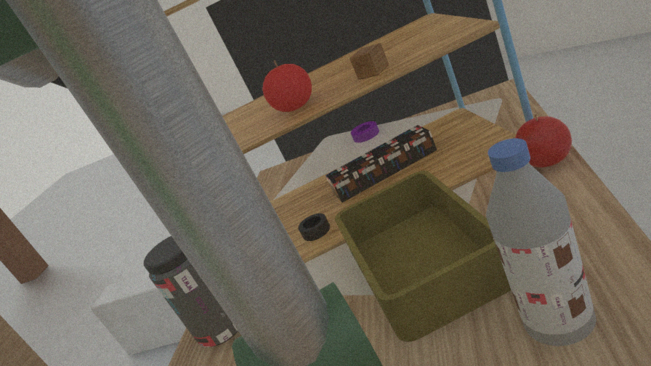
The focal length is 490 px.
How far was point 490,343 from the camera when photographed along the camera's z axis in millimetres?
481

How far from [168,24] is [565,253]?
345mm

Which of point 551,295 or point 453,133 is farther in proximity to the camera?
point 453,133

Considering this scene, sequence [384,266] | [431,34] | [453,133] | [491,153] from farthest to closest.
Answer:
[453,133]
[431,34]
[384,266]
[491,153]

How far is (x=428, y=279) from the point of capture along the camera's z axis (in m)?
0.50

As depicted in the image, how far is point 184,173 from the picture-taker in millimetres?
275

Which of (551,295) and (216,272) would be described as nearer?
(216,272)

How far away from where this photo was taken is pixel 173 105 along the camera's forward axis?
263mm

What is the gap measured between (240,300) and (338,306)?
0.273 ft

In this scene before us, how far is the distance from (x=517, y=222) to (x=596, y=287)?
0.16 metres

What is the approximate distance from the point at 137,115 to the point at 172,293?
1.349 ft

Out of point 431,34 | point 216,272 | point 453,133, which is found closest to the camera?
point 216,272

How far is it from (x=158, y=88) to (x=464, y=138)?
68.9 cm

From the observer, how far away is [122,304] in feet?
6.38

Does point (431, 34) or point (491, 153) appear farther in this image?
point (431, 34)

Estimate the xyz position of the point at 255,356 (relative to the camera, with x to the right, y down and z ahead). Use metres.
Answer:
(-0.051, 0.127, 0.360)

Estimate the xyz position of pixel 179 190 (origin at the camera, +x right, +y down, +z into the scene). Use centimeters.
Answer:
(-8.3, 0.4, 27.7)

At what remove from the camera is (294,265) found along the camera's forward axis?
33.5cm

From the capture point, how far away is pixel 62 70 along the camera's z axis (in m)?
0.25

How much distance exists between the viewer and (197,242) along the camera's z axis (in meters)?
0.30

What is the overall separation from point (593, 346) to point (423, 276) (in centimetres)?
20.6

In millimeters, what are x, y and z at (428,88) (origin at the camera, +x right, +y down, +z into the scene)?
(262, -242, 1255)

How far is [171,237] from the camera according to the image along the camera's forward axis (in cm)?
65.6
